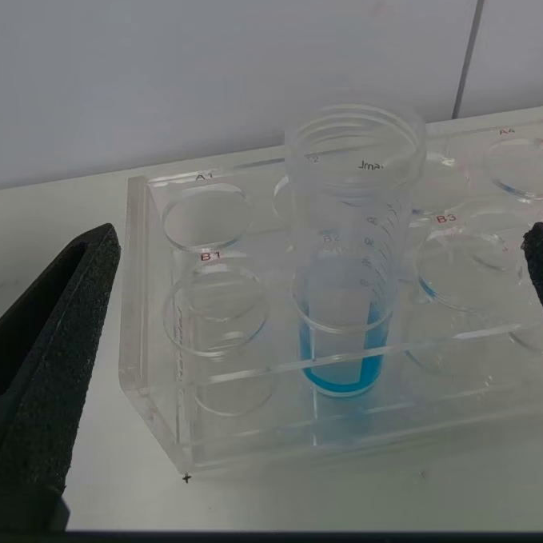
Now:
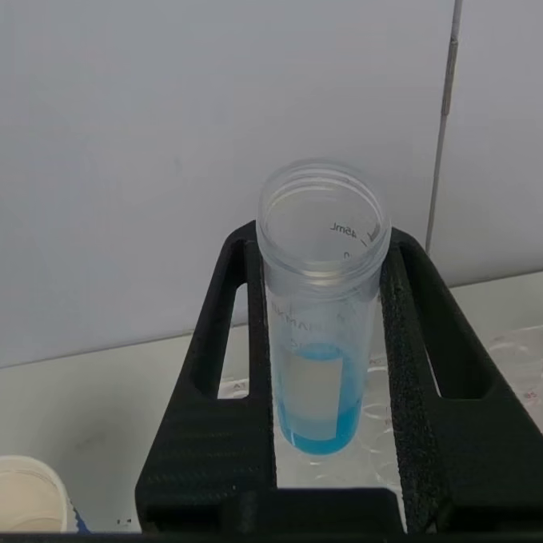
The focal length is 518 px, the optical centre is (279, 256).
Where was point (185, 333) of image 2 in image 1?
[137, 170]
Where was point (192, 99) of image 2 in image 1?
out of view
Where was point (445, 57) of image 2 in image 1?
out of view
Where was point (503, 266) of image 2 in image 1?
out of view
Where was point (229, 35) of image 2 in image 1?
out of view
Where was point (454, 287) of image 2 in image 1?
[493, 122]
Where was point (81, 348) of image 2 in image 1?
out of view
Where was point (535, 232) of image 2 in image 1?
out of view
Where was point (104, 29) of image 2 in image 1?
out of view
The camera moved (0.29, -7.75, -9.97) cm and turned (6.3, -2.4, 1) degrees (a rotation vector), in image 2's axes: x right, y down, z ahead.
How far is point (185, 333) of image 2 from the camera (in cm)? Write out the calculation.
In image 1: (137, 170)
Lens distortion: small
Without the rotation = (137, 170) rotated by (-6.3, 2.4, -1) degrees = (161, 231)
Parallax in y = 231 - 333 = -102 px
Pixels from centre = 231 - 256 = -25 px
Depth = (focal length · move down - pixels from centre · move ahead) / parallax = (518 · (-7.75) - (-25) · (-9.97)) / (-102) = (-4014.5 - 249.25) / (-102) = -4263.75 / (-102) = 41.8 cm
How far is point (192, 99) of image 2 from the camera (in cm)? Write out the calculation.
In image 1: out of view, so can't triangulate
Depth ≈ 28.2 cm
